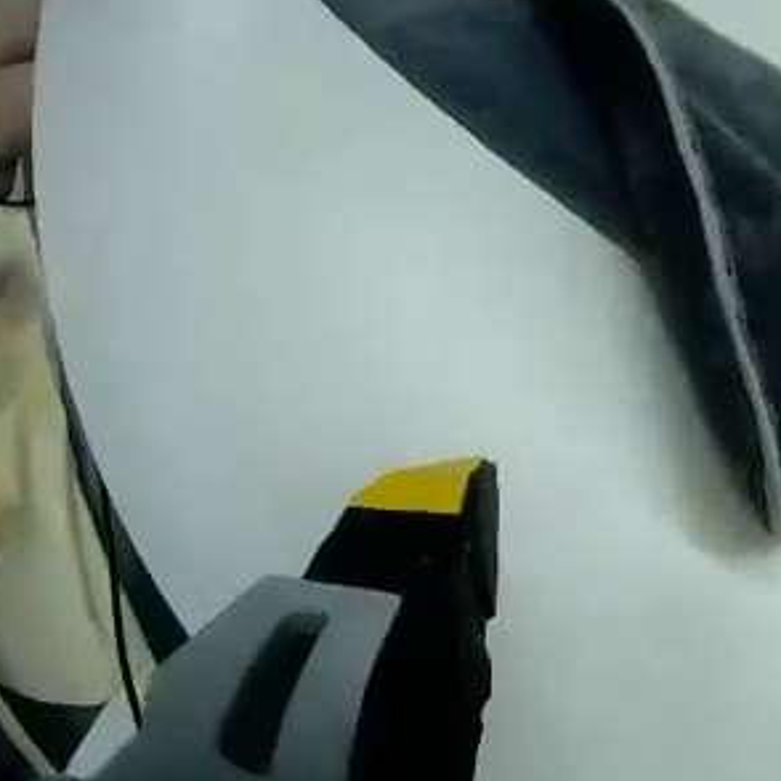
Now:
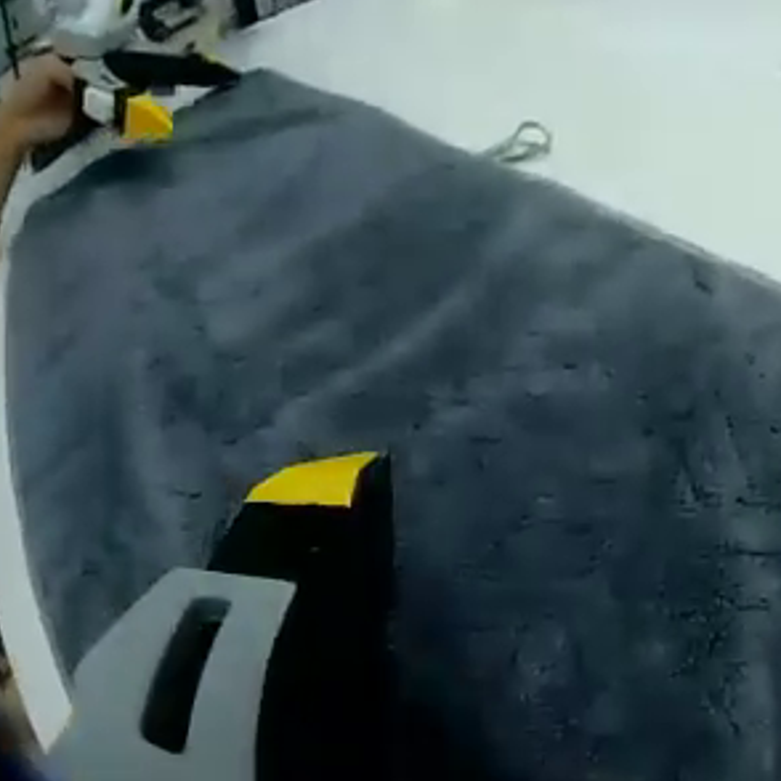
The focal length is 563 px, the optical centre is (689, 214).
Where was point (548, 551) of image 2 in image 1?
[593, 120]
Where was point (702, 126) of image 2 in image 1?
out of view
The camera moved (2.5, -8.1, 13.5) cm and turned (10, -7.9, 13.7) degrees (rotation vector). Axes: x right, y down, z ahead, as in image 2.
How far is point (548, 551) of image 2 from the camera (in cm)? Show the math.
Match in image 1: (593, 120)
Lens distortion: too large to triangulate
Depth: about 12.7 cm
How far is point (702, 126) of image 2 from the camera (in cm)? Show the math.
Match in image 1: out of view, so can't triangulate
Depth: about 33.4 cm
